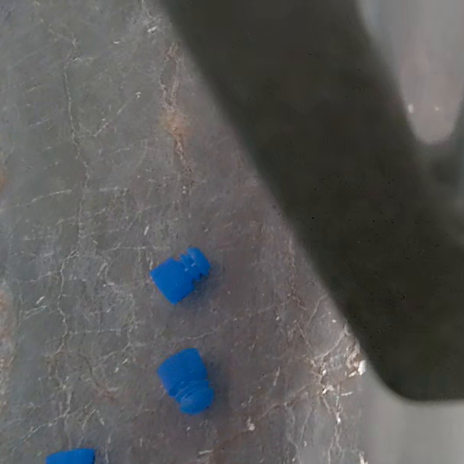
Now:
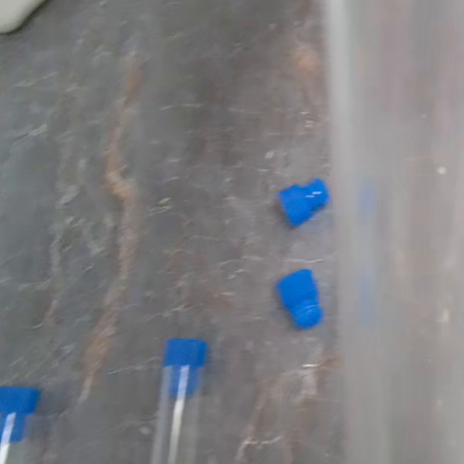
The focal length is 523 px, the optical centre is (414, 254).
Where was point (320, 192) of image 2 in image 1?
[198, 262]
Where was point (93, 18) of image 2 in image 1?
out of view
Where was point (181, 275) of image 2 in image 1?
[63, 377]
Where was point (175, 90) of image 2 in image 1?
[43, 179]
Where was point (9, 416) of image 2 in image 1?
out of view
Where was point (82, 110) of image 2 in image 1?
out of view
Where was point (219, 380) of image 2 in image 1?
out of view
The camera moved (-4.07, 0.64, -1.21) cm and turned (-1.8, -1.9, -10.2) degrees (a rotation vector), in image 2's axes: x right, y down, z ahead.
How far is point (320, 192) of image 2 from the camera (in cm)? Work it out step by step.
Same point in image 1: (198, 262)
Lens distortion: small
With the camera's turn undone = (198, 262) rotated by (1.8, 1.9, 10.2) degrees = (221, 209)
Disparity in x = 221 - 320 = -99 px
Pixels from centre = 221 - 414 = -193 px
Depth = (focal length · move right - pixels from centre · move ahead) / disparity = (523 · (-4.07) - (-193) · (-1.21)) / (-99) = (-2128.61 - 233.53) / (-99) = -2362.14 / (-99) = 23.9 cm
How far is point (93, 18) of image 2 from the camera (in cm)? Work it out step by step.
Same point in image 1: out of view, so can't triangulate
Depth ≈ 30.9 cm
